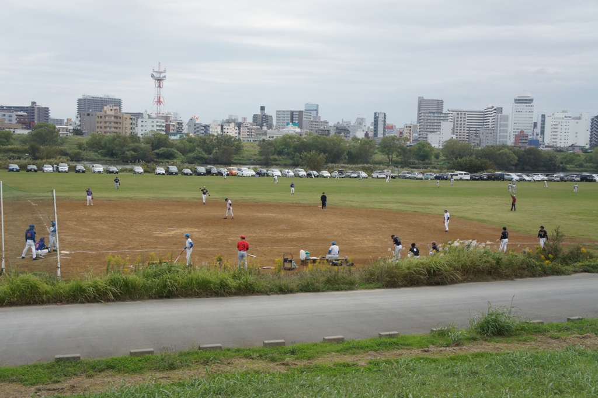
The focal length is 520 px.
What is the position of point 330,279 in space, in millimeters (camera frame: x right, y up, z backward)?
(1005, -2574, -16781)

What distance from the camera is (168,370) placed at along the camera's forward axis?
9.41m

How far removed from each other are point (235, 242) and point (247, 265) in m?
7.59

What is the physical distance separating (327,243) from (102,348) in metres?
17.8

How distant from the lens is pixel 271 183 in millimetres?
72188

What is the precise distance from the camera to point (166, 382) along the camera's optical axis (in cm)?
874

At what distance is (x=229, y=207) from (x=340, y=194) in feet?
78.8

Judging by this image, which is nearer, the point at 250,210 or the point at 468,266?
the point at 468,266

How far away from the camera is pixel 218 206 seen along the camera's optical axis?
42094mm

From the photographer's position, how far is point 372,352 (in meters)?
10.6

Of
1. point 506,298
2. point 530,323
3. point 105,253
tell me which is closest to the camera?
point 530,323

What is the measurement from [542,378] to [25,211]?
2130cm

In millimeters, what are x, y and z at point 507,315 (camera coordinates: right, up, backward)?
(5342, -2982, -13383)

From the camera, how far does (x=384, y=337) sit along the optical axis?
37.7 ft

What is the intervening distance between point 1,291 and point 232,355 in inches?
284

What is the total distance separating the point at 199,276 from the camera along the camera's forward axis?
49.7ft

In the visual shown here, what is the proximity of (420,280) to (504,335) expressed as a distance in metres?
5.44

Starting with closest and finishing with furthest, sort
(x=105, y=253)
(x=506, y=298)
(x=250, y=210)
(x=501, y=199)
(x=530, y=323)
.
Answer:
(x=530, y=323)
(x=506, y=298)
(x=105, y=253)
(x=250, y=210)
(x=501, y=199)

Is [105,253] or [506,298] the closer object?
[506,298]

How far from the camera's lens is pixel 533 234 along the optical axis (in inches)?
1246

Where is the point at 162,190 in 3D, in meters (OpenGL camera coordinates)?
(-14.53, 0.93, -55.59)

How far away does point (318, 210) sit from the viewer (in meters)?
41.0

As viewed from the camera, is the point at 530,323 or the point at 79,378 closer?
the point at 79,378
